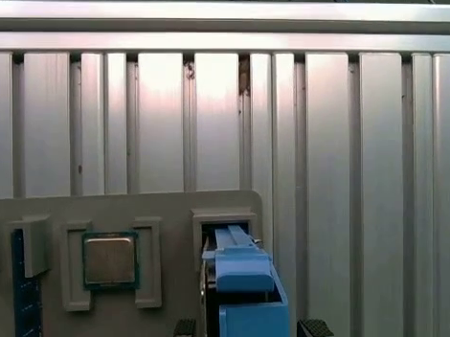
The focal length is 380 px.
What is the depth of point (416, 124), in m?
0.280
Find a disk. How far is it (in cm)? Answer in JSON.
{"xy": [246, 325], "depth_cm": 11.1}
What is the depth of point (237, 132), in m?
0.273
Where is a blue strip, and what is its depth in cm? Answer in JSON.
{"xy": [27, 320], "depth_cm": 24.2}
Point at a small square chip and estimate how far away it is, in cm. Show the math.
Position in the image: (108, 259)
Edge pixels: (109, 233), (111, 287)
Size in pixels = √((111 − 109)² + (287 − 233)²) = 54 px
Actual size ≈ 3.6 cm
Depth = focal length × actual size ÷ size in pixels = 380 × 3.6 ÷ 54 = 25.3 cm
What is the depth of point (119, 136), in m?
0.269
